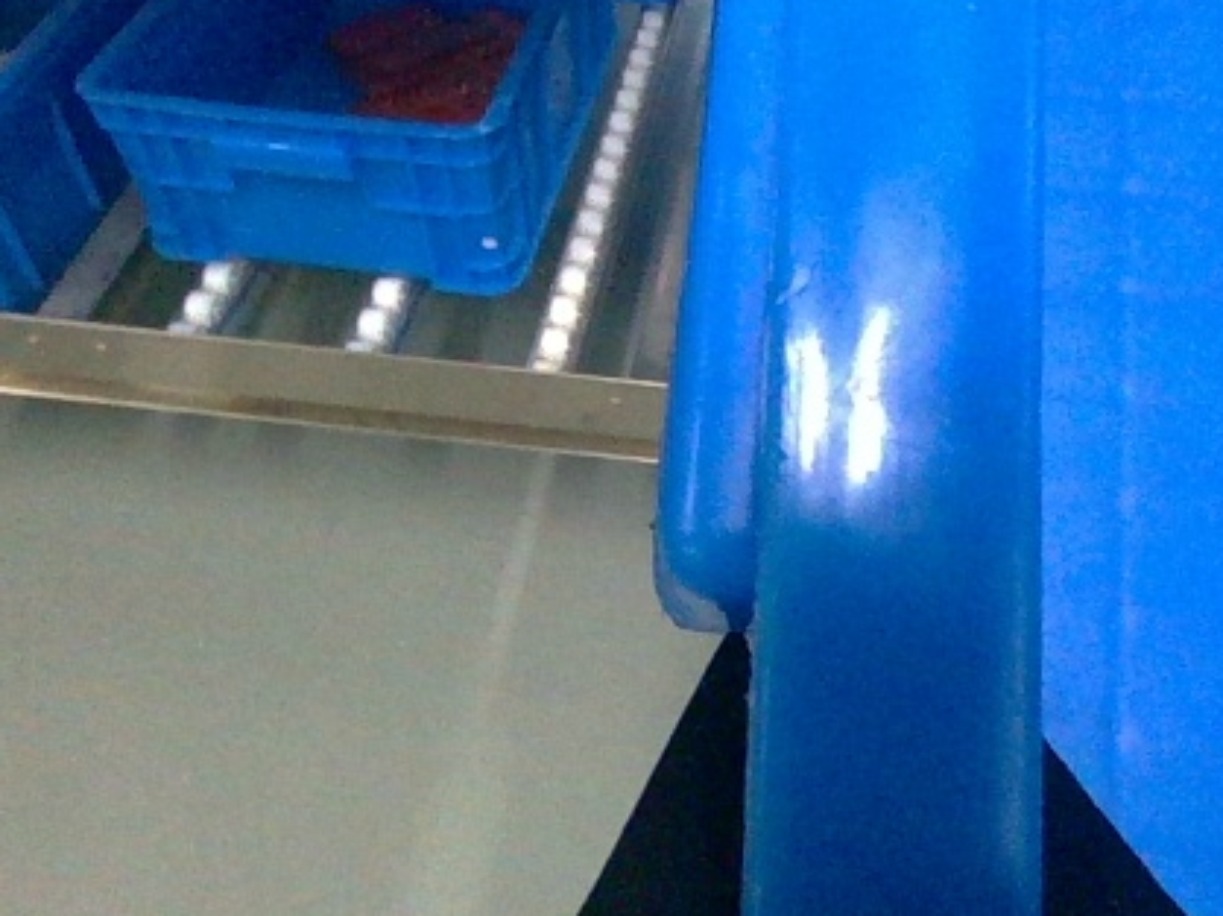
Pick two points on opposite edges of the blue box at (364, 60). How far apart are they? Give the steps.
Real size ≈ 37.6 cm
Endpoints: (124, 32), (600, 89)
Apparent size = sqrt((600 - 124)^2 + (89 - 32)^2) = 479 px
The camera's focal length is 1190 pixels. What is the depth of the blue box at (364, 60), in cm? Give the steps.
Depth = focal length * real size / apparent size = 1190 * 37.6 / 479 = 93.4 cm
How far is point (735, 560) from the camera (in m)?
0.073
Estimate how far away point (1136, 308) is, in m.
0.227
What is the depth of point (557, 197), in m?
0.984
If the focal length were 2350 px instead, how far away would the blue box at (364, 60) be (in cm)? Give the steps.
Depth = focal length * real size / apparent size = 2350 * 37.6 / 479 = 184.5 cm
